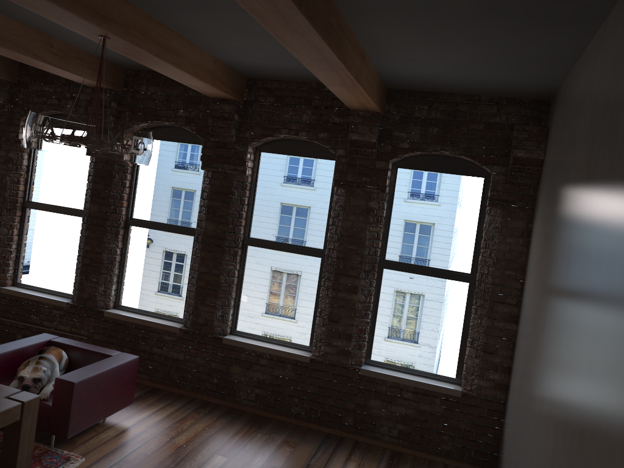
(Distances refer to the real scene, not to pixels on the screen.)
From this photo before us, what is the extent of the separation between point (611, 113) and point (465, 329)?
123 inches

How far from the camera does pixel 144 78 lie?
5.92 meters

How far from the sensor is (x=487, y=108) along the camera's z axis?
4.91m

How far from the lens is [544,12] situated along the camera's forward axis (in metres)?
2.87

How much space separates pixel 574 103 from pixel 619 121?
51.1 inches

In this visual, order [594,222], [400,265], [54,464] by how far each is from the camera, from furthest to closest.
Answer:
[400,265] → [54,464] → [594,222]

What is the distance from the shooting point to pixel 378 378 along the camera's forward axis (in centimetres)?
516

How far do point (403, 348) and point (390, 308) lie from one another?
40cm

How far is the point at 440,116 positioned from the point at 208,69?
2.16 metres

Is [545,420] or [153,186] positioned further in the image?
[153,186]

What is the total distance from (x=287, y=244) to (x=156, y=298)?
167 cm

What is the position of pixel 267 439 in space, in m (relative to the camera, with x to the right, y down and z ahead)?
(-0.41, 2.11, 4.96)

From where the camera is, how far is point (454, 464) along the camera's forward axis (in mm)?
4934

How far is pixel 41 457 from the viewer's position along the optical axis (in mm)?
4086

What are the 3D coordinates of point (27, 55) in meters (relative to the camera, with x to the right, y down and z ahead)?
(-2.47, -1.33, 4.70)

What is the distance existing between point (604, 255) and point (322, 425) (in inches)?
151

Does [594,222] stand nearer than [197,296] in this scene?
Yes

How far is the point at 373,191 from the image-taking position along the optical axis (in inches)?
206

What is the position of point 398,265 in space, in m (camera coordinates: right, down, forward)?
(0.85, 0.55, 5.30)

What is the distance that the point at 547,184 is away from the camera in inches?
165

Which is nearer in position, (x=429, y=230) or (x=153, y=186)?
(x=429, y=230)

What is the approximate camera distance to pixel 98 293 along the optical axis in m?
6.09

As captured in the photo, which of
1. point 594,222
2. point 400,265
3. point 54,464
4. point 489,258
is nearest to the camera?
point 594,222
